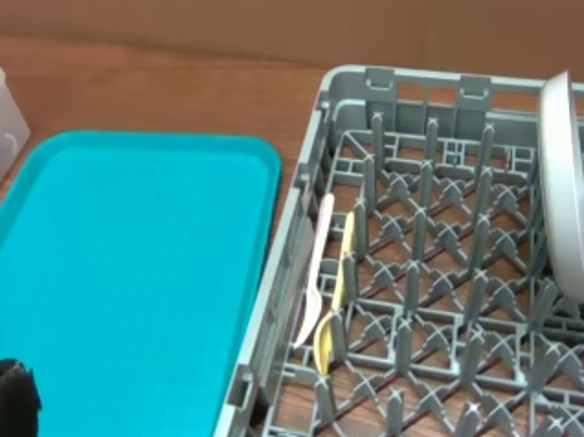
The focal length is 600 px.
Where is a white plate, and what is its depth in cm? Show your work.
Location: (562, 168)
Edges: (549, 80), (578, 300)
Span in pixels = √((578 - 549)² + (300 - 80)²) = 222 px
True span ≈ 15.8 cm
Depth = focal length × true span / span in pixels = 600 × 15.8 / 222 = 42.7 cm
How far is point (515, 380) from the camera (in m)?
0.482
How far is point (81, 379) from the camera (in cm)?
52.9
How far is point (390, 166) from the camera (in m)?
0.632
